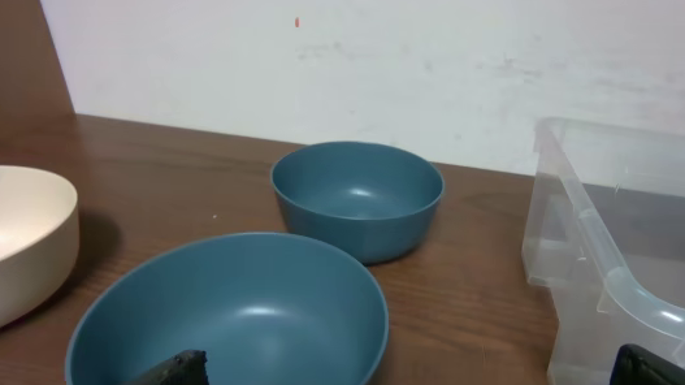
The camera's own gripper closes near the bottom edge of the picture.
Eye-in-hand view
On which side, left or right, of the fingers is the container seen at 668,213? Right.
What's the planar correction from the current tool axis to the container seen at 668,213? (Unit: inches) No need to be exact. Shift 11 inches to the right and 4 inches down.
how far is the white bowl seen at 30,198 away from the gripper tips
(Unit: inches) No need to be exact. Roughly 16 inches.
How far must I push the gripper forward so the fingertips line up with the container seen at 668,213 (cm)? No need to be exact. I'd say 31 centimeters.
